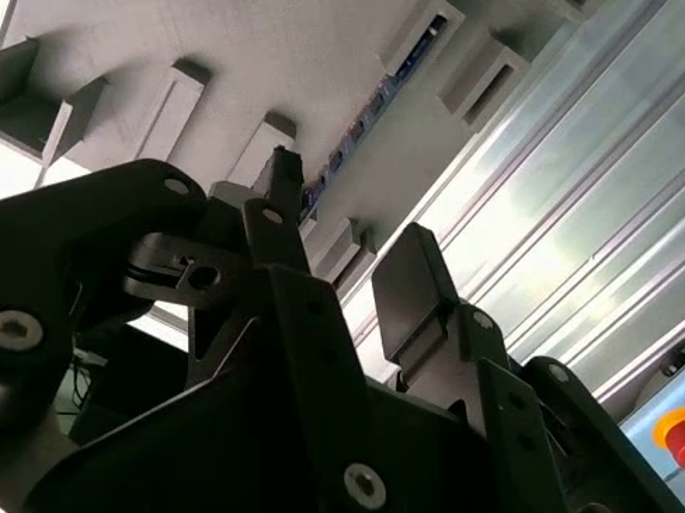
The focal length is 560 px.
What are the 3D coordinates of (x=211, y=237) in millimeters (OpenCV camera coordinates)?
(-26, -4, 107)

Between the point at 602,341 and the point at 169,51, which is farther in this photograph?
the point at 602,341

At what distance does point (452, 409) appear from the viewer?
10.5cm

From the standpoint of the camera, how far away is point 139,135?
10.08 inches

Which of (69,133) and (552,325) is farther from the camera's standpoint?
(552,325)

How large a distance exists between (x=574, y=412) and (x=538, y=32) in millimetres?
192

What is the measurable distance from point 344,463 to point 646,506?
6.3 cm

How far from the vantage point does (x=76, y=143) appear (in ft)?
0.878

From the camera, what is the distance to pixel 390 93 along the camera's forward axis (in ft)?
0.800

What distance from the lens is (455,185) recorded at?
29.3 centimetres

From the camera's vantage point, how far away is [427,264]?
0.455 ft

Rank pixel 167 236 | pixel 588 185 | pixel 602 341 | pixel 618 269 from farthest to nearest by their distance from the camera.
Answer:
pixel 602 341
pixel 618 269
pixel 588 185
pixel 167 236

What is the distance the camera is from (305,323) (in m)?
0.085

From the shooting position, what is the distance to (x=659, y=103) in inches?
10.80

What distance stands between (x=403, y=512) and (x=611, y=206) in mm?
279

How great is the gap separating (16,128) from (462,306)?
0.695ft

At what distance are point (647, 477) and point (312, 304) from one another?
0.069 metres

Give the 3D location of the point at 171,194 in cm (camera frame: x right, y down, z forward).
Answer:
(-3.2, -1.2, 10.3)

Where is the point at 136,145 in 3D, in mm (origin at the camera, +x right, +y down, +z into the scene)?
(-98, -53, 258)

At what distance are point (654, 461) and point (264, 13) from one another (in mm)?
344

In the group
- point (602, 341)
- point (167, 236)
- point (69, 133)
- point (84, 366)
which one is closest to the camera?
point (167, 236)

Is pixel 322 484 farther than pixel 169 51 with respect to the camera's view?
No

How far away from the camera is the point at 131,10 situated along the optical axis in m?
0.237
